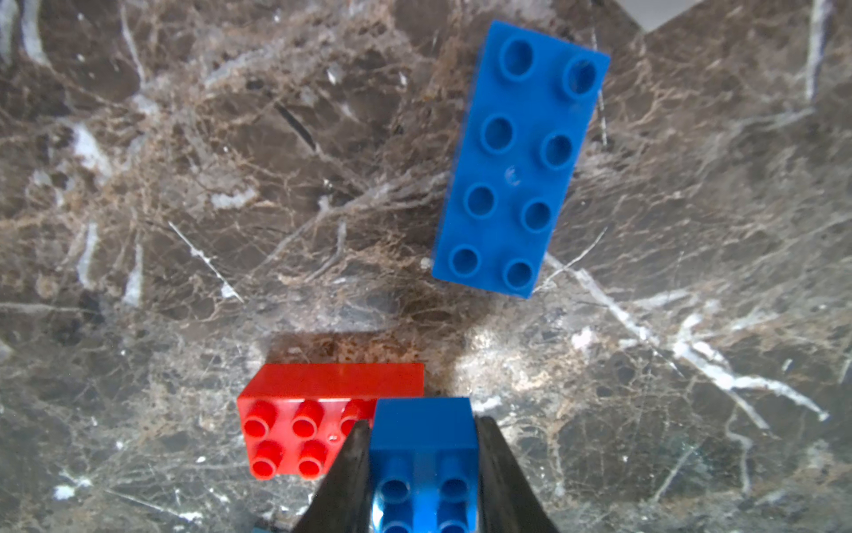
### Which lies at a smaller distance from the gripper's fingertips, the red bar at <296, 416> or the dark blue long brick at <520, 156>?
red bar

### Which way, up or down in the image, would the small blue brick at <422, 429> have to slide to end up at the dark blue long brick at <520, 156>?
up

